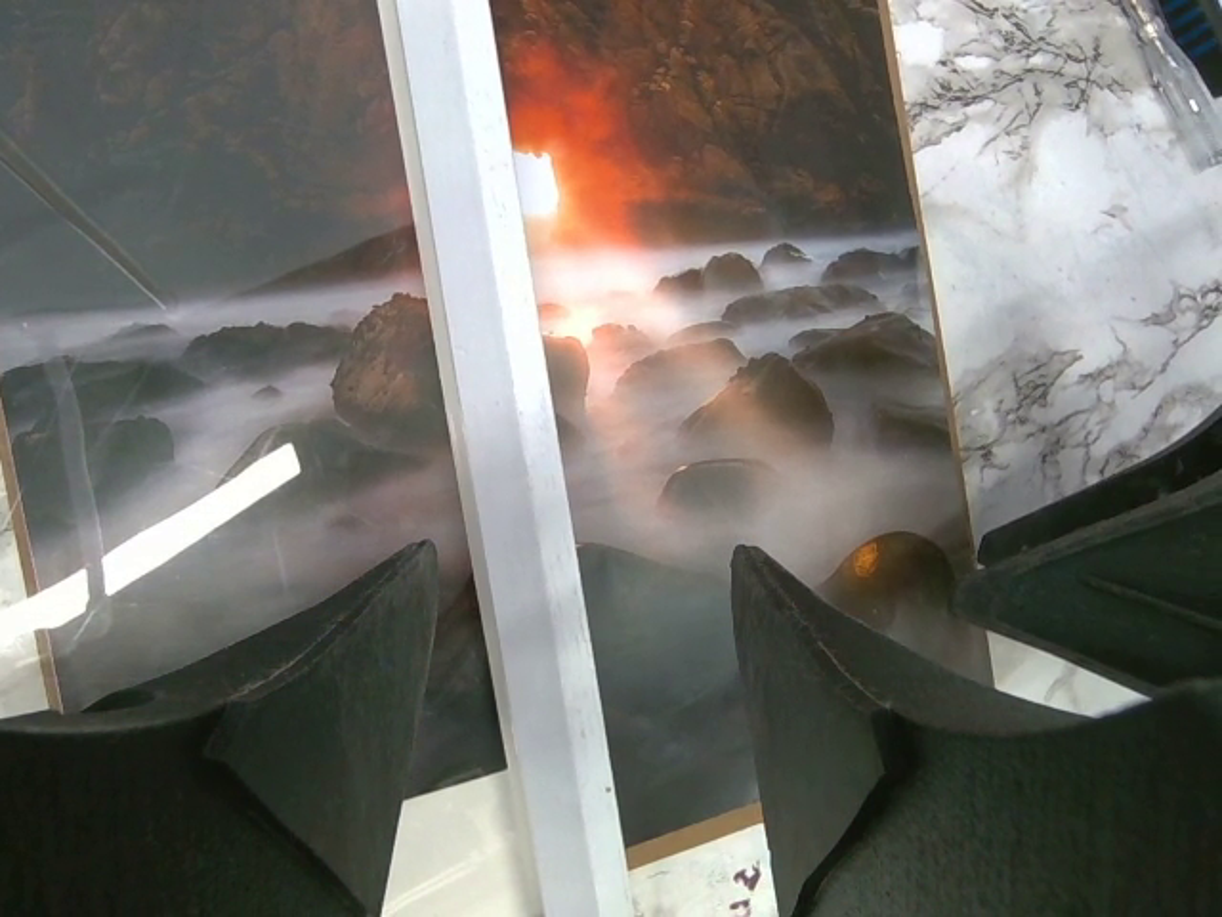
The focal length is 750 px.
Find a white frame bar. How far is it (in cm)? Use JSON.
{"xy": [440, 39], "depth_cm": 22.7}
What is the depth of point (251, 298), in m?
0.210
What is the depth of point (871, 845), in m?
0.068
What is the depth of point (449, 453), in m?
0.226
